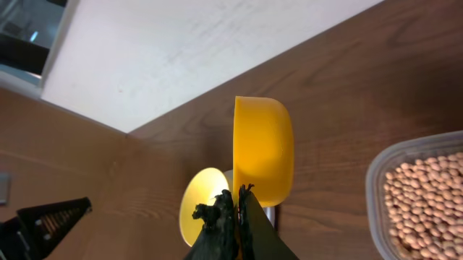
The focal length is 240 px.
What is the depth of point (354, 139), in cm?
31.5
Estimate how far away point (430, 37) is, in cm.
29.9
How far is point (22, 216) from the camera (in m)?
0.278
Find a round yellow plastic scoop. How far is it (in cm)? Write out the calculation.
Position in the image: (207, 183)
Edge pixels: (180, 230), (219, 170)
Span in pixels = √((219 − 180)² + (230 − 170)²) = 72 px
Physical span ≈ 11.6 cm
Depth = focal length × physical span ÷ span in pixels = 240 × 11.6 ÷ 72 = 38.7 cm
